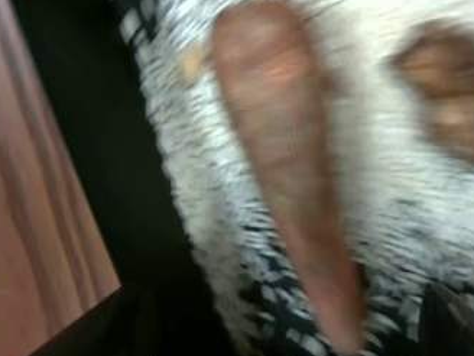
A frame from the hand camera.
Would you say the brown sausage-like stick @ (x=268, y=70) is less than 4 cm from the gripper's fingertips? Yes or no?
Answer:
No
